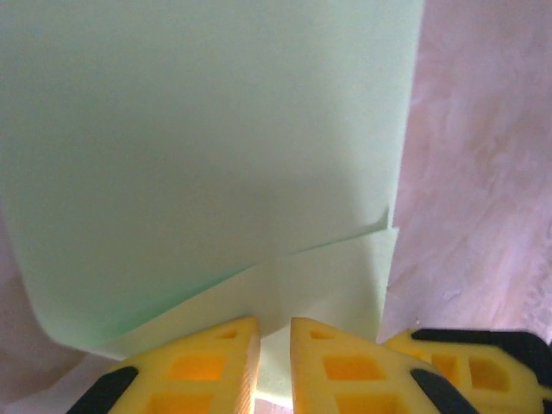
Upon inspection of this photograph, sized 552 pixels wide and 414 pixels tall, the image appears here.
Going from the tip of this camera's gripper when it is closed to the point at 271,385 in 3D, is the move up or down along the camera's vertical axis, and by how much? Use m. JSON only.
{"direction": "down", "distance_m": 0.019}

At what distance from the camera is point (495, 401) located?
0.306ft

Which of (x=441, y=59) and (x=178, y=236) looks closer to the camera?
(x=178, y=236)

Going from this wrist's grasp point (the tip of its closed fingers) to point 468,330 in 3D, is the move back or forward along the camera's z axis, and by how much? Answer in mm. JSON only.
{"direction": "forward", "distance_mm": 20}

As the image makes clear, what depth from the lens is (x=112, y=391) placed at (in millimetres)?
56

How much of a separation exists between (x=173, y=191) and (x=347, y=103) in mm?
50

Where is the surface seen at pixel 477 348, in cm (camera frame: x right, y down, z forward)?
(6.6, 4.4, 10.7)

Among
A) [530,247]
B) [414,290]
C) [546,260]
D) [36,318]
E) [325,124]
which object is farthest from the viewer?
[546,260]

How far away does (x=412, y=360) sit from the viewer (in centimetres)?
6.7

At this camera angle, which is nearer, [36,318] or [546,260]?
[36,318]

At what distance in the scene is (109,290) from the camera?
0.224ft

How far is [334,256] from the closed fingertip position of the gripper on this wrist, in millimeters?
29

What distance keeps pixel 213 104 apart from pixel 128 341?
0.054 metres

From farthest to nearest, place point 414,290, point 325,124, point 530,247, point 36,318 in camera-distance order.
1. point 530,247
2. point 414,290
3. point 325,124
4. point 36,318

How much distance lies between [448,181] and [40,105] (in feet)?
0.425

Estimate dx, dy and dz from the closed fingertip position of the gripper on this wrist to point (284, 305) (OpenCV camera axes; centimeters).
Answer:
(0.3, -0.7, 0.3)

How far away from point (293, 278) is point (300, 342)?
0.078 ft

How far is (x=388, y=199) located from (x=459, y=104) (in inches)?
1.74

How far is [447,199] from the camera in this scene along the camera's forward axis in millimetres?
133

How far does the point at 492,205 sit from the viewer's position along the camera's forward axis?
15.9cm

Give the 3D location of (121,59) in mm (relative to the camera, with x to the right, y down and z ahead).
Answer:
(-25, -26, 57)

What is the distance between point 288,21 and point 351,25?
0.063 feet

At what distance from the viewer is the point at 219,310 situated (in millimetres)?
84

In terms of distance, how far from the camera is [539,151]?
171 millimetres

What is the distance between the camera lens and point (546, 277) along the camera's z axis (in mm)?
249

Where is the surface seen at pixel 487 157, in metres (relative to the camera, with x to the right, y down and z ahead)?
(0.092, -0.022, 0.142)

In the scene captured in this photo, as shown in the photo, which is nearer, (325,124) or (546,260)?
(325,124)
